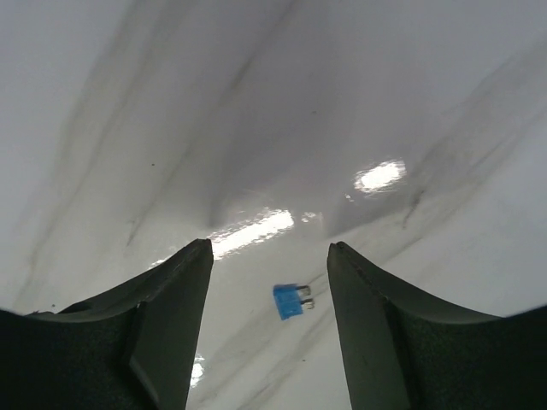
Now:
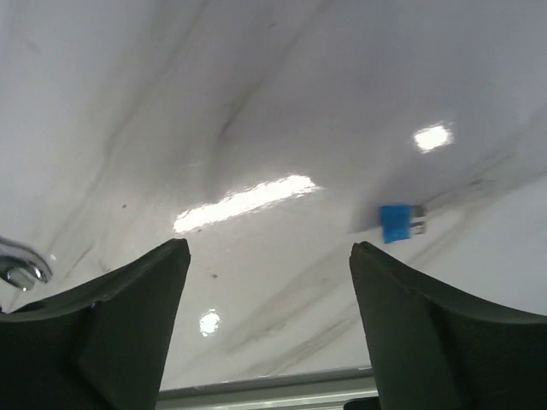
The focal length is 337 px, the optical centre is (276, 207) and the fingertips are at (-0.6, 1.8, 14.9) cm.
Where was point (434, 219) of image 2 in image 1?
[318, 296]
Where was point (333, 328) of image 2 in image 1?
[260, 394]
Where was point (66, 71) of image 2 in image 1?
out of view
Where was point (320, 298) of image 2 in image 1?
[241, 368]
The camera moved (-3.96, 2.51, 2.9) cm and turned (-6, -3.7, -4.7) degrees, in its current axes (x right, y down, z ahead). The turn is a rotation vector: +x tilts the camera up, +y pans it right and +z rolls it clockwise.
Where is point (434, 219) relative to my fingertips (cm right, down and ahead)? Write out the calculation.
Match in image 1: (318, 296)
Lens distortion: small
Corrected for the turn = (318, 296) rotated by (6, 3.7, 4.7) degrees = (333, 264)
Disparity in x = 333 - 434 = -101 px
Pixels from centre = 333 - 276 = 57 px
Depth = (focal length * move right - pixels from centre * move ahead) / disparity = (337 * (-3.96) - 57 * 2.9) / (-101) = (-1334.52 - 165.3) / (-101) = -1499.82 / (-101) = 14.8 cm
Right of the camera = (x - centre x) * depth / focal length = (434 - 276) * 14.8 / 337 = 6.9 cm
Down from the camera = (y - centre y) * depth / focal length = (219 - 207) * 14.8 / 337 = 0.5 cm
From the fingertips = (right, down, depth) - fingertips = (6.9, 0.5, 14.8) - (-0.6, 1.8, 14.9) = (7.5, -1.3, -0.1) cm
Between the fingers? no
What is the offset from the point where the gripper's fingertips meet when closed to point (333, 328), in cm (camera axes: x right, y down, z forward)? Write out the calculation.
Match in image 1: (260, 394)
Lens distortion: small
Corrected for the turn = (260, 394) rotated by (6, 3.7, 4.7) degrees = (269, 349)
Disparity in x = 269 - 333 = -64 px
Pixels from centre = 269 - 276 = -7 px
Depth = (focal length * move right - pixels from centre * move ahead) / disparity = (337 * (-3.96) - (-7) * 2.9) / (-64) = (-1334.52 - (-20.3)) / (-64) = -1314.22 / (-64) = 20.5 cm
Right of the camera = (x - centre x) * depth / focal length = (333 - 276) * 20.5 / 337 = 3.5 cm
Down from the camera = (y - centre y) * depth / focal length = (328 - 207) * 20.5 / 337 = 7.4 cm
From the fingertips = (right, down, depth) - fingertips = (3.5, 7.4, 20.5) - (-0.6, 1.8, 14.9) = (4.1, 5.6, 5.6) cm
Between the fingers? no
